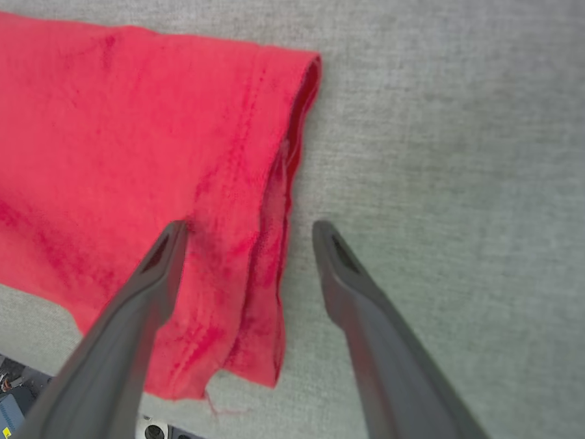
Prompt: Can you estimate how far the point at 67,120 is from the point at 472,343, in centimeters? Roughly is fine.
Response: 17 cm.

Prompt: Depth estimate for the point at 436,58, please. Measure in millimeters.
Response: 100 mm.

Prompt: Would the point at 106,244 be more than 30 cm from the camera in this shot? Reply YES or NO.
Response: NO.

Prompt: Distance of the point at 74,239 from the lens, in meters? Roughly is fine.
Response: 0.13 m.

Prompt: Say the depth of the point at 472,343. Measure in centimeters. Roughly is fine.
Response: 11 cm.

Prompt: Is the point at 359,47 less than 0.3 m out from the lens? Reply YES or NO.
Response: YES.

